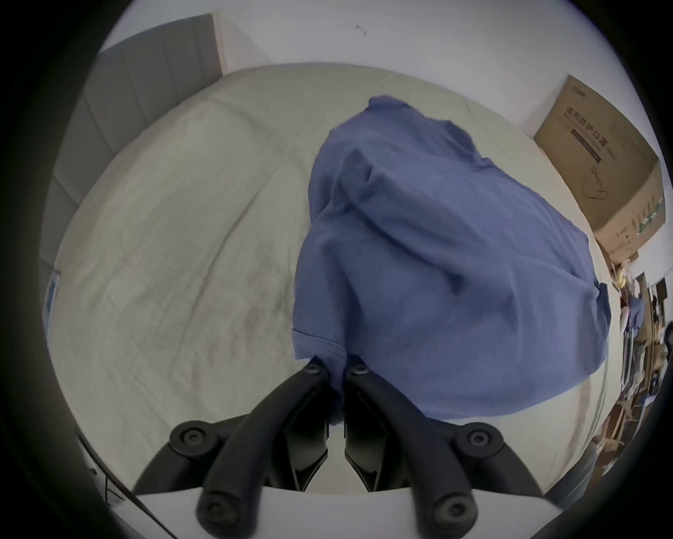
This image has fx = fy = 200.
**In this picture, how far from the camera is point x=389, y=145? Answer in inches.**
7.6 in

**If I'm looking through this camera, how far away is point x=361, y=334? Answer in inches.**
5.0 in

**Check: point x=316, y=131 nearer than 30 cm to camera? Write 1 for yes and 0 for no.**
1

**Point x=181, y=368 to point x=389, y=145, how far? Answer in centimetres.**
29.1 cm

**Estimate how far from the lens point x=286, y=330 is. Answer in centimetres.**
12.5 cm

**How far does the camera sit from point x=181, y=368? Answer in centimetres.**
10.5 cm

